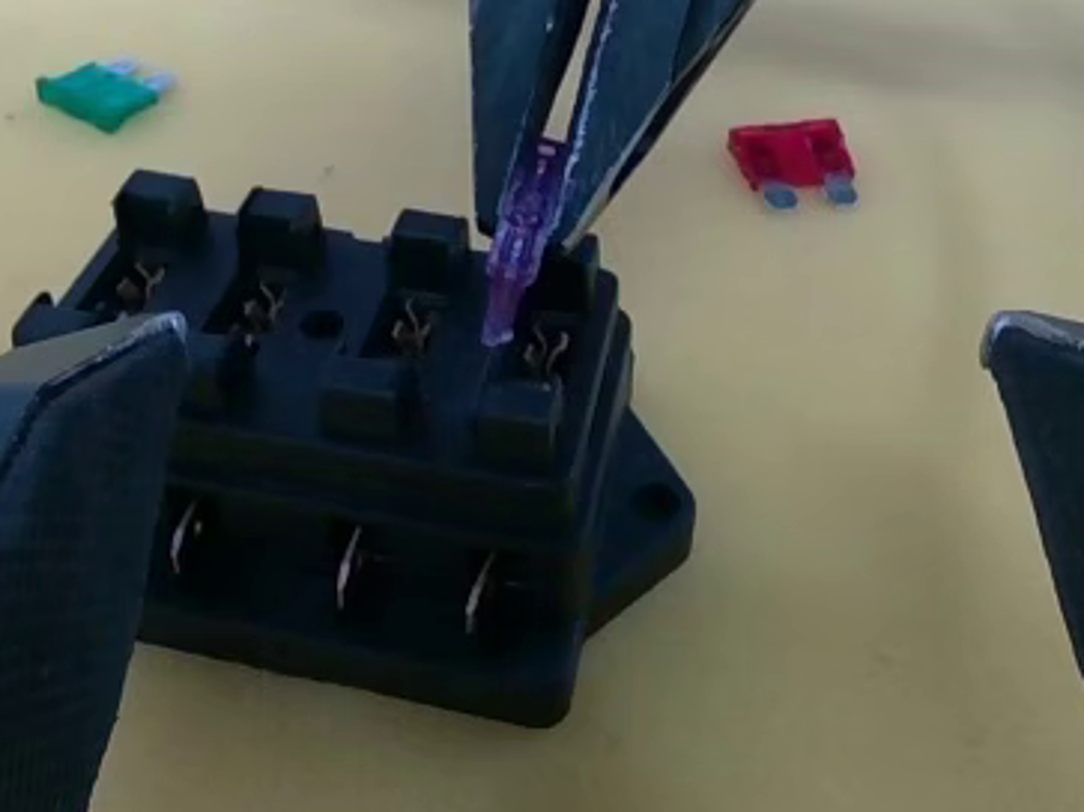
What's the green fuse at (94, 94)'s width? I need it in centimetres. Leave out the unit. 2.4
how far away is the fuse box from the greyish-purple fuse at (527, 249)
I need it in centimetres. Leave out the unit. 2.7
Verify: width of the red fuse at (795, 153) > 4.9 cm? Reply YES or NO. NO
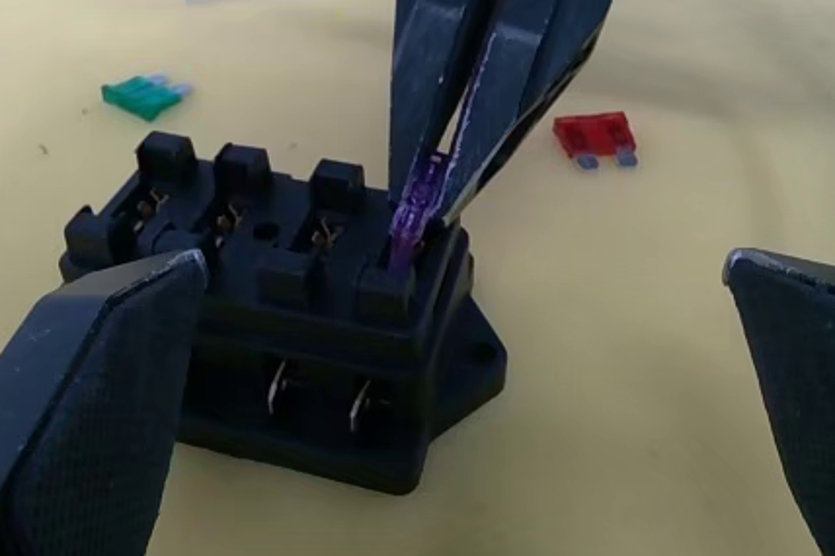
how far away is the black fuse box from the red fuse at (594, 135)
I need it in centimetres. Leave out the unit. 11.7
